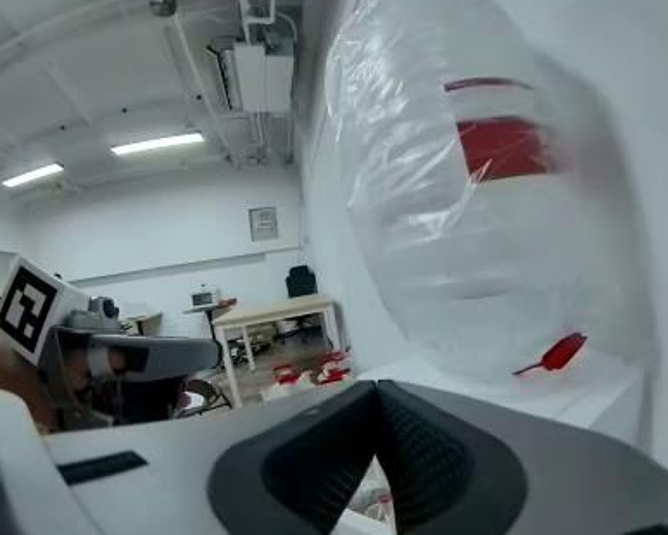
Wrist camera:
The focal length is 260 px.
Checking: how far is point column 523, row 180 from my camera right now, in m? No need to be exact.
0.18 metres.
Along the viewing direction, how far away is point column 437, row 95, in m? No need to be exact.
0.20 metres.
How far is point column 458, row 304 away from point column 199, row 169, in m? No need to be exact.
4.86 metres.
